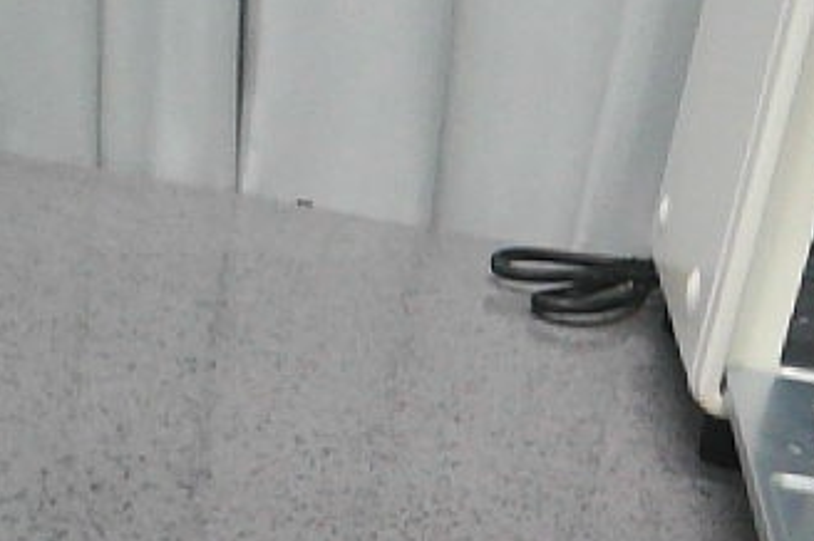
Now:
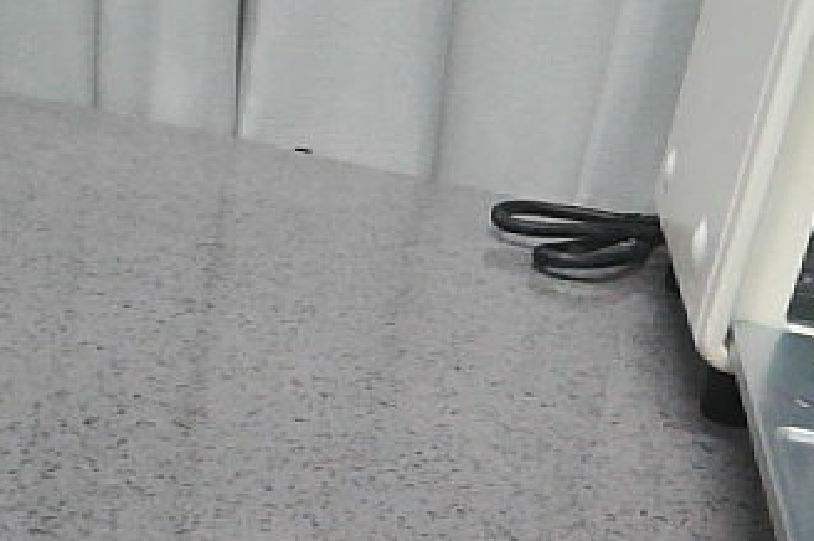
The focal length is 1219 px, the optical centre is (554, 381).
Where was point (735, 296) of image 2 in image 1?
[729, 341]
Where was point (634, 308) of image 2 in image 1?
[631, 352]
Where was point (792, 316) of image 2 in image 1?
[786, 359]
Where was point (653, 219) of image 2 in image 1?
[649, 263]
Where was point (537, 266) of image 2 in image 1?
[536, 312]
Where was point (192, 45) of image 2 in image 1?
[192, 104]
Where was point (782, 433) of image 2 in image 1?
[776, 480]
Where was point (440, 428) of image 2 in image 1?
[440, 481]
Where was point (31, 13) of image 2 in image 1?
[34, 77]
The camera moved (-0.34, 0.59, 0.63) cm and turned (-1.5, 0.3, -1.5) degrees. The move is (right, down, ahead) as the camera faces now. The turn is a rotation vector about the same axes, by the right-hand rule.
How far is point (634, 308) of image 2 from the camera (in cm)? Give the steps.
Same point in image 1: (631, 352)
Lens distortion: small
With the camera's turn undone = (631, 352) rotated by (1.5, -0.3, 1.5) degrees = (626, 322)
Parallax in y = 322 - 308 = 14 px
Pixels from centre = 322 - 381 = -59 px
Depth = (focal length * move down - pixels from centre * move ahead) / parallax = (1219 * 0.59 - (-59) * 0.63) / 14 = (719.21 - (-37.17)) / 14 = 756.38 / 14 = 54.0 cm
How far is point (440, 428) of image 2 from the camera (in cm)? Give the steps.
Same point in image 1: (440, 481)
Lens distortion: small
With the camera's turn undone = (440, 481) rotated by (1.5, -0.3, 1.5) degrees = (432, 446)
Parallax in y = 446 - 428 = 18 px
Pixels from centre = 446 - 381 = 65 px
Depth = (focal length * move down - pixels from centre * move ahead) / parallax = (1219 * 0.59 - 65 * 0.63) / 18 = (719.21 - 40.95) / 18 = 678.26 / 18 = 37.7 cm
